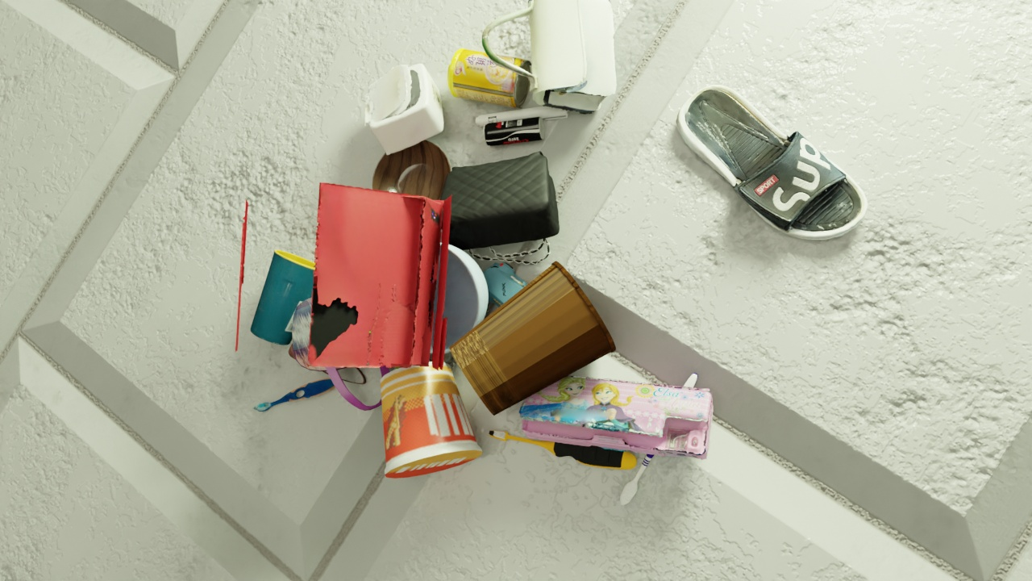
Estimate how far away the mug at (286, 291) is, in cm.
105.8
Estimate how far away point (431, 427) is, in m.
0.894
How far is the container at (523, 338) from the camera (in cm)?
90.7
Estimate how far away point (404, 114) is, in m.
0.976
